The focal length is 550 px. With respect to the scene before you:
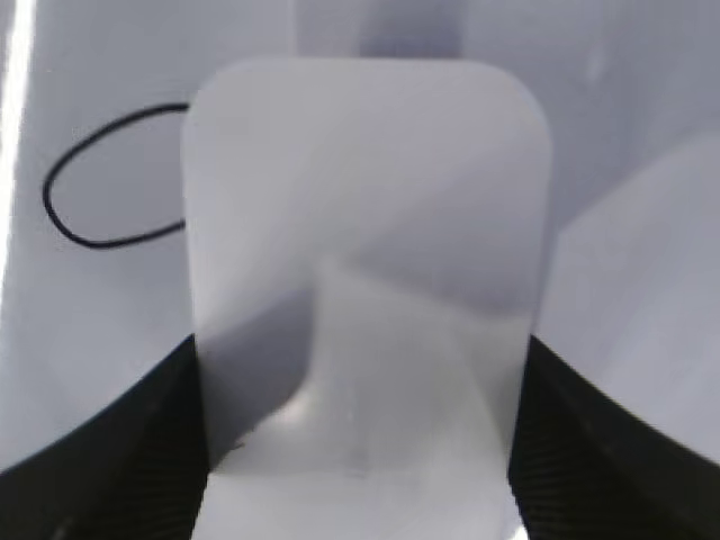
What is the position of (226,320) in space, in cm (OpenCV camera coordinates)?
(-2.5, 1.3, 10.2)

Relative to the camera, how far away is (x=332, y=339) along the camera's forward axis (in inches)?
4.02

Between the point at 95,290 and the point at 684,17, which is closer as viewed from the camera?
the point at 684,17

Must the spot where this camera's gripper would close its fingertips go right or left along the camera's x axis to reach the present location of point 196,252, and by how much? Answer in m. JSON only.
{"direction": "left", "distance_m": 0.028}

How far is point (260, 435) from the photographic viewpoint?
0.110 metres

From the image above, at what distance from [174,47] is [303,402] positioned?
102mm

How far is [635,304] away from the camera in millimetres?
166

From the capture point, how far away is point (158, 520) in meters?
0.083

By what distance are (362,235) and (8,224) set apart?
139 mm

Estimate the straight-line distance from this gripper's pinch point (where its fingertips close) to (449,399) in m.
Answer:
0.023

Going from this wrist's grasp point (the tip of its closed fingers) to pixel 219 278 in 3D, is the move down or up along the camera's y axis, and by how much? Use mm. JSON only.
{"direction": "up", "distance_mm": 20}

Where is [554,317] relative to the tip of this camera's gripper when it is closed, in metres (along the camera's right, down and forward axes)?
(0.060, -0.004, 0.049)

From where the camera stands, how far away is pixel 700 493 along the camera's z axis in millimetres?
64

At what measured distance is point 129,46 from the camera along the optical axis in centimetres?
15.1

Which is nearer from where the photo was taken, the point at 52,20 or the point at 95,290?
the point at 52,20

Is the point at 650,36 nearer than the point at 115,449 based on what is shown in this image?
No

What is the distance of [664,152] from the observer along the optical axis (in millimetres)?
148

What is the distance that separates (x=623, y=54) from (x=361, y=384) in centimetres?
10.5

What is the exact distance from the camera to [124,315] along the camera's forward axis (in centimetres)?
18.8

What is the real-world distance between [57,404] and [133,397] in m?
0.145

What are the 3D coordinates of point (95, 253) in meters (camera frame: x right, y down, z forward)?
(-0.086, 0.001, 0.179)

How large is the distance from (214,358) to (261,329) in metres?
0.011

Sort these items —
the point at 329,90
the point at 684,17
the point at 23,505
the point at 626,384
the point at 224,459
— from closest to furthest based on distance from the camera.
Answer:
1. the point at 23,505
2. the point at 329,90
3. the point at 224,459
4. the point at 684,17
5. the point at 626,384

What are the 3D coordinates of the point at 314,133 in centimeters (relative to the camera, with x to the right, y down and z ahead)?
(-0.8, -2.0, 9.3)

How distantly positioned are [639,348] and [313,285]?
0.121m

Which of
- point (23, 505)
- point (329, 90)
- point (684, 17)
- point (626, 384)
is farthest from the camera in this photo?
point (626, 384)

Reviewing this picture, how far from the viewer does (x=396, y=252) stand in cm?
9.7
